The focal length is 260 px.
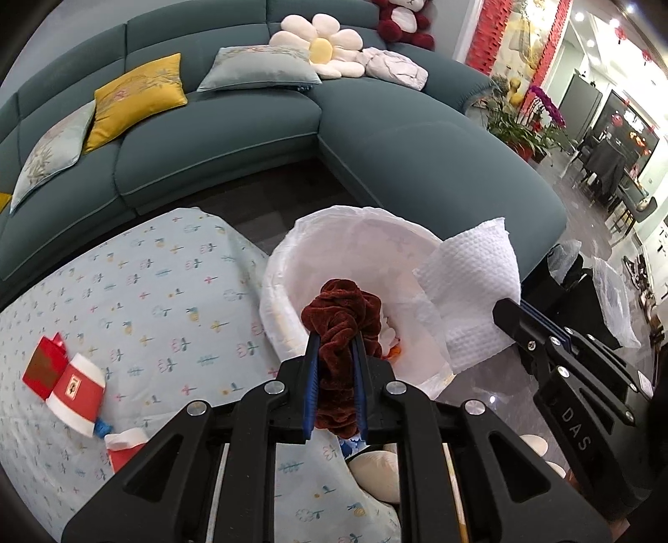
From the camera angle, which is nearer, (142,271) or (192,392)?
(192,392)

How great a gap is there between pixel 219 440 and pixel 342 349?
0.204ft

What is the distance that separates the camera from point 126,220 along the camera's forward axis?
0.624 metres

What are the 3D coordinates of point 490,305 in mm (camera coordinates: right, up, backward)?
(95, -21, -135)

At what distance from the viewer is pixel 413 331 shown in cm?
41.0

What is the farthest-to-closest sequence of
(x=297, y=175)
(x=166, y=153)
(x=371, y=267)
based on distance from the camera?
(x=297, y=175) → (x=166, y=153) → (x=371, y=267)

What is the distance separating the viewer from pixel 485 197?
1.713ft

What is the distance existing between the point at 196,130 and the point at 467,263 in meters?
0.767

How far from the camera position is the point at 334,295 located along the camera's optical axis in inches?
4.91

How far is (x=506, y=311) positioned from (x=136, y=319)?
14.16 inches

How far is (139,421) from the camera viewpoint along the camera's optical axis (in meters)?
0.177

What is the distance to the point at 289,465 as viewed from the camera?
0.611ft

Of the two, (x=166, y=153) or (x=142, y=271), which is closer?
(x=142, y=271)

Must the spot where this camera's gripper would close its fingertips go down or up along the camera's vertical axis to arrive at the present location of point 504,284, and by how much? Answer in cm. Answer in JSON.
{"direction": "up", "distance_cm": 2.7}

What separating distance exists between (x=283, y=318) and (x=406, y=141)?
0.578 meters

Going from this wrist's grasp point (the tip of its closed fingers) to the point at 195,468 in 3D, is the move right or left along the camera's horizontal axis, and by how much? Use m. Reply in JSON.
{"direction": "left", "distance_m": 0.034}

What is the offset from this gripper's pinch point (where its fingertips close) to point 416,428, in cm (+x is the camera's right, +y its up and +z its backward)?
(2.2, -0.7, 7.4)

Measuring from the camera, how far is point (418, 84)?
0.997 metres

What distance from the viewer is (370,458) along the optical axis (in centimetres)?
30.5

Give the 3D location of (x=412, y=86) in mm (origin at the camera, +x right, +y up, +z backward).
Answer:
(382, 907, -981)

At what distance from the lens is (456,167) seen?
56.3 cm

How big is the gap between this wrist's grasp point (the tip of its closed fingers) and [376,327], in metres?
0.024

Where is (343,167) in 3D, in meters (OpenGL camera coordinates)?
(0.025, 0.295, -0.690)

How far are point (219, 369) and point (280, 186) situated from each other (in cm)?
92.2

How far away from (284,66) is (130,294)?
0.831m

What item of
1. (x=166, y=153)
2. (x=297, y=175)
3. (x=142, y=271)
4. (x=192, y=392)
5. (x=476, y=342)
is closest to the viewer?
(x=476, y=342)

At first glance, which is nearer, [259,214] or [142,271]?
[142,271]
